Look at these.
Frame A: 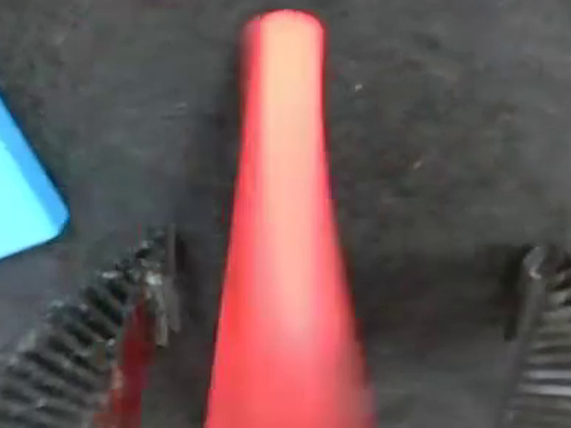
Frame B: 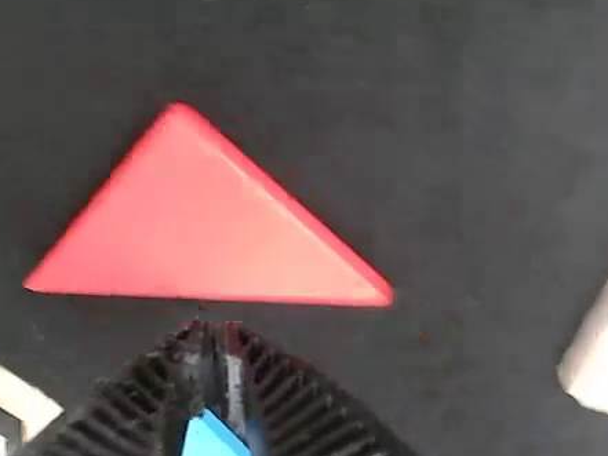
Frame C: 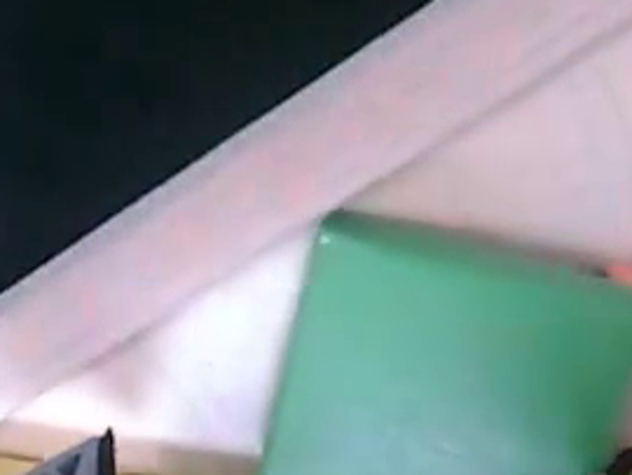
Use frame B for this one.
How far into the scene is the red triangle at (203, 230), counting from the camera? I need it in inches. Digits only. 6.2
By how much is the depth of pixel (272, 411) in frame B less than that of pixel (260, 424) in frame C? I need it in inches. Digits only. 1.4
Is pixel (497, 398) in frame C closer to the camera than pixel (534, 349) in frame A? no
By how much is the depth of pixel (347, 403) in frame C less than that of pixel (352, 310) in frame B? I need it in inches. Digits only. 1.6
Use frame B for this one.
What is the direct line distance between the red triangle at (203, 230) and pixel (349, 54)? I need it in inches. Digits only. 2.2
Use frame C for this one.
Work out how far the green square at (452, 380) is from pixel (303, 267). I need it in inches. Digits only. 0.9
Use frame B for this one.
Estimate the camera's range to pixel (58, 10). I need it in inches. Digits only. 5.4
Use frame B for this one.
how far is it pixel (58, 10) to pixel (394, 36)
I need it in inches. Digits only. 2.9
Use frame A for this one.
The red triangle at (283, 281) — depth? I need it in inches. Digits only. 4.3
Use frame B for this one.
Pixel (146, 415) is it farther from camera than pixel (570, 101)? no
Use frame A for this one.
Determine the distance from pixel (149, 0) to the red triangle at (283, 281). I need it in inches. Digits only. 1.9
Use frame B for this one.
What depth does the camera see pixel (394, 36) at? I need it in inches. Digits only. 5.2
